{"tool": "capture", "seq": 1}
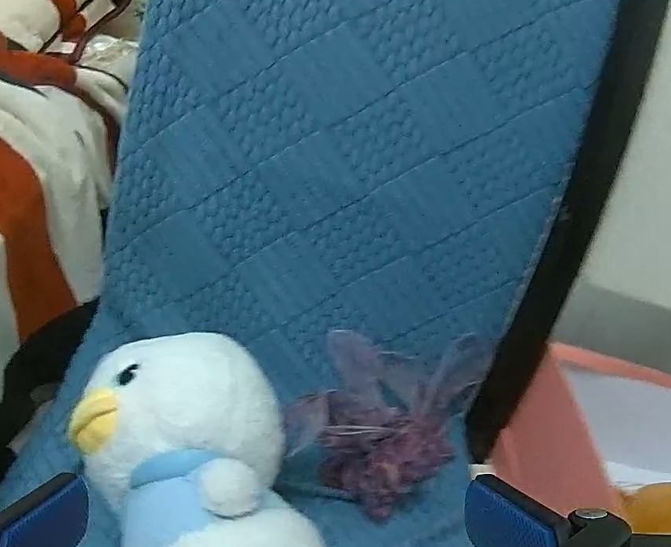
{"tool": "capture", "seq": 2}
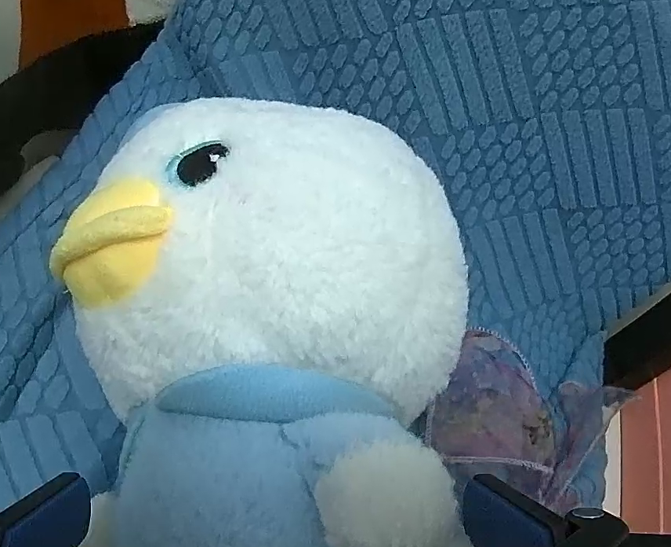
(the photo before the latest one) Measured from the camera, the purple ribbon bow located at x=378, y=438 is 41 cm away.
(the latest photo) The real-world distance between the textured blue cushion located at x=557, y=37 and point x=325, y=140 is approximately 20 cm.
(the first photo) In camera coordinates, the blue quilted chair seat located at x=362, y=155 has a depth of 47 cm.
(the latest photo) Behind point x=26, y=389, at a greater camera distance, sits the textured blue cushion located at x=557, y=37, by 8 cm.
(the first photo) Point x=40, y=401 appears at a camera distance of 43 cm.
